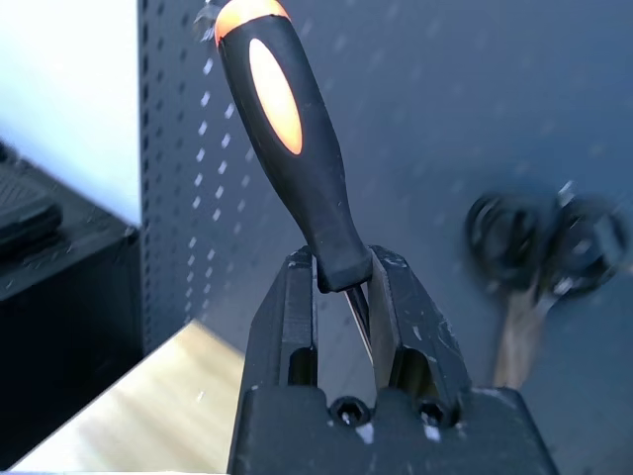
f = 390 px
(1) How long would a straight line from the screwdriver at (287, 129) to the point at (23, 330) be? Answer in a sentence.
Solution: Between the screwdriver at (287, 129) and the point at (23, 330), the distance is 652 mm.
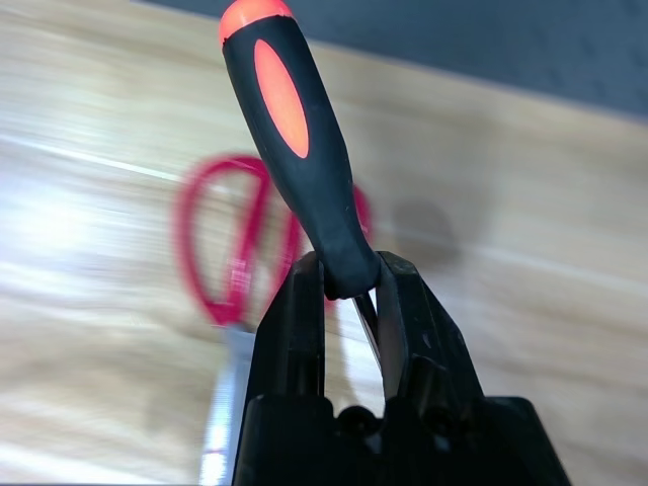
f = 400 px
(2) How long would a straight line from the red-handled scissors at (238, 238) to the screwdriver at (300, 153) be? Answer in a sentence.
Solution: Between the red-handled scissors at (238, 238) and the screwdriver at (300, 153), the distance is 103 mm.
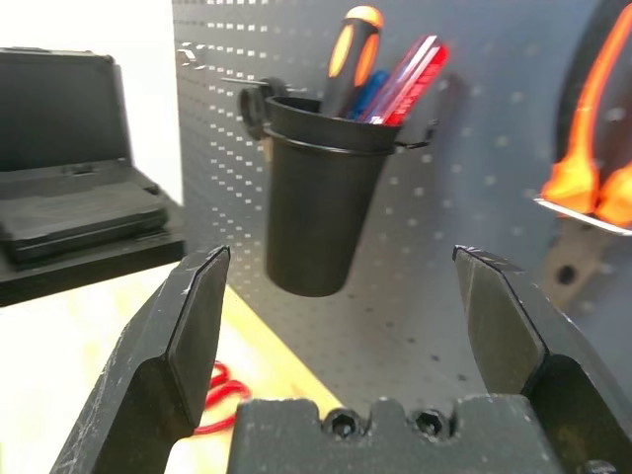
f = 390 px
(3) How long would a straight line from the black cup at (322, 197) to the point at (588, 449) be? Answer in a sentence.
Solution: Between the black cup at (322, 197) and the point at (588, 449), the distance is 176 mm.
